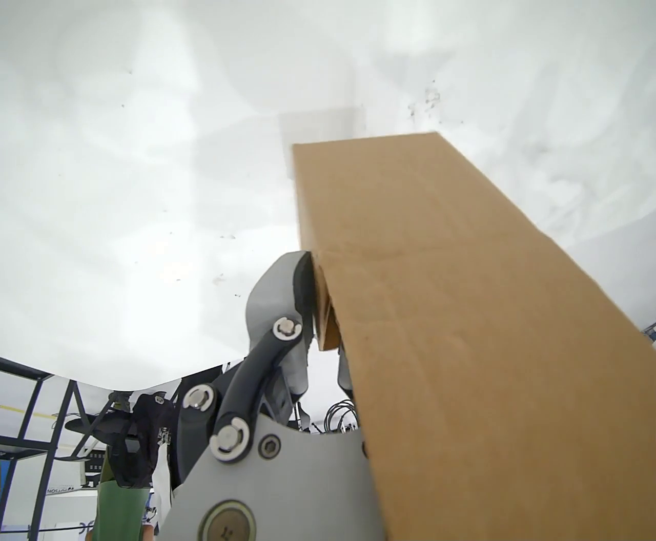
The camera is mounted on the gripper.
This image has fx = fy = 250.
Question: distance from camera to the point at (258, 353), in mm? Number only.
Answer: 77

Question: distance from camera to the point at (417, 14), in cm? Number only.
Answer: 12.9

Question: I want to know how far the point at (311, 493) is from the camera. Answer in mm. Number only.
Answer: 51

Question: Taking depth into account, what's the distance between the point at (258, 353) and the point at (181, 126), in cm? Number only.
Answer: 15.6

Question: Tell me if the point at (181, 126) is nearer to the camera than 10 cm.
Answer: Nope.

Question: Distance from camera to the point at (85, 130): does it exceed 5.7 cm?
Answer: Yep.

